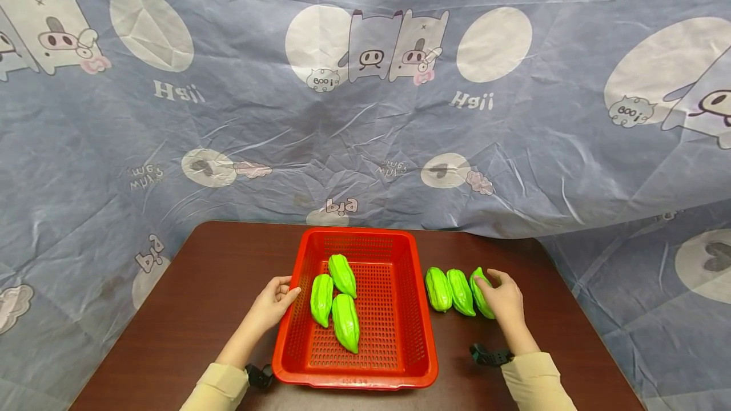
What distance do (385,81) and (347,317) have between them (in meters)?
0.54

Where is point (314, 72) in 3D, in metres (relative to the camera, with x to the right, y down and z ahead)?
(-0.079, -0.273, 0.496)

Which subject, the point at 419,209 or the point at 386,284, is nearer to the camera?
the point at 386,284

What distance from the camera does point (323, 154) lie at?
68.1cm

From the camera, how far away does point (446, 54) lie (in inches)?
20.83

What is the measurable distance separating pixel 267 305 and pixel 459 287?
41.2 cm

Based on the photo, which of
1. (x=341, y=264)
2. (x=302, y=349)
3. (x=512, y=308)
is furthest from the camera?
(x=341, y=264)

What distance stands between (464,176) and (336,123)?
0.38 m

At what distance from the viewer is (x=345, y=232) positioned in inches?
26.69

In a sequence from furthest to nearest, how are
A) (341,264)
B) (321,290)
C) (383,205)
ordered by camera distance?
1. (383,205)
2. (341,264)
3. (321,290)

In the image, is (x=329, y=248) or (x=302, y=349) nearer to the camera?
(x=302, y=349)

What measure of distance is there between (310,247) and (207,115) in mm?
396

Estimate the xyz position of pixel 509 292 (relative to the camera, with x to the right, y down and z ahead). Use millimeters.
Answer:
(270, 172, 480)

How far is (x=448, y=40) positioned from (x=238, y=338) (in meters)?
0.68

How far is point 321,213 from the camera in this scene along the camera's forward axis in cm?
84.4

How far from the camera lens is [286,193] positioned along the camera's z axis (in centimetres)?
78.4

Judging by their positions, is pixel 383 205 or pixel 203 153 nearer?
pixel 203 153

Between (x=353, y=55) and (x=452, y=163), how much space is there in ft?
1.29

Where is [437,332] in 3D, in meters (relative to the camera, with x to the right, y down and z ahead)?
(0.174, 0.309, 0.593)

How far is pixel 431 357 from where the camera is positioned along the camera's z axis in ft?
1.46

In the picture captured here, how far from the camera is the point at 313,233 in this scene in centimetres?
65.6

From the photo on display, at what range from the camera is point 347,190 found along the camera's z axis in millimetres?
782

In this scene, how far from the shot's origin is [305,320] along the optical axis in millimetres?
555
